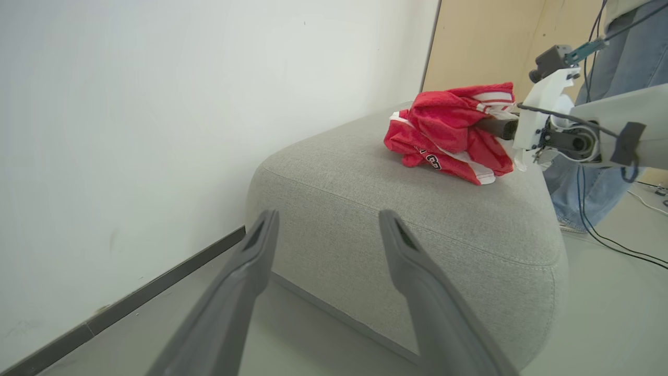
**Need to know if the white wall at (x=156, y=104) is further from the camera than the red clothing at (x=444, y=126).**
yes

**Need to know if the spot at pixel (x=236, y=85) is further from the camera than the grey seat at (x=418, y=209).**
yes

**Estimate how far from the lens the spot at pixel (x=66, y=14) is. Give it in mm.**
Maybe 339 millimeters.

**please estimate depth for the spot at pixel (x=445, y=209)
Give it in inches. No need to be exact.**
15 inches.

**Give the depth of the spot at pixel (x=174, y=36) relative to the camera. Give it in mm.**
About 472 millimeters from the camera.

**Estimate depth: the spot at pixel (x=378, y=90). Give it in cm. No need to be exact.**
It's roughly 130 centimeters from the lens.

